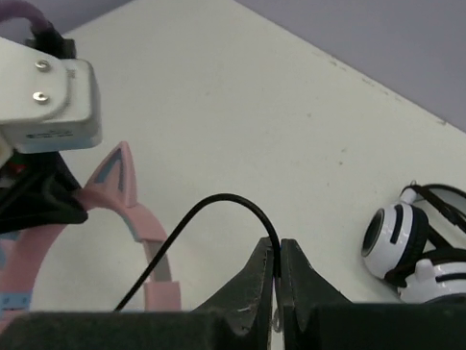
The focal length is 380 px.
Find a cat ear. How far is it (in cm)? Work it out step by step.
Position in the image: (113, 177)
Opposite edges: (110, 194), (129, 149)
Size in pixels = √((129 - 110)² + (194 - 149)²) = 49 px
Actual size ≈ 3.7 cm
Distance = focal length · actual size / size in pixels = 380 · 3.7 / 49 = 28.7 cm
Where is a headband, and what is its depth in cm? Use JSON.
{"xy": [19, 251], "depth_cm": 30.4}
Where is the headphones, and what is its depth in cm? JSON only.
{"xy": [449, 271], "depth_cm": 40.8}
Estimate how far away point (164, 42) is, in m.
0.718
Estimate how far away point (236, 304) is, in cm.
8.1
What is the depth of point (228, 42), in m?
0.734
